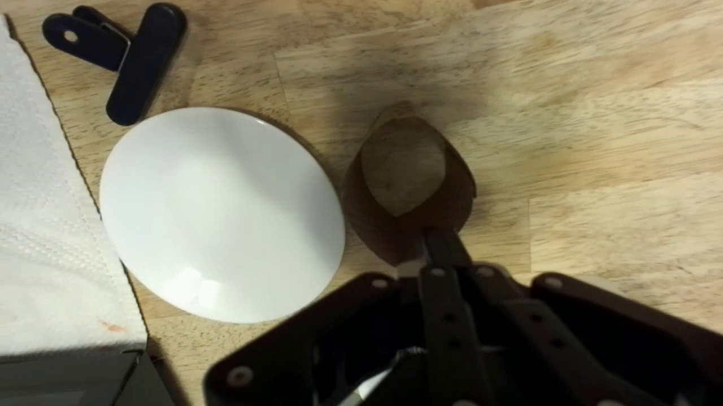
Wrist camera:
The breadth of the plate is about 17.1 cm.
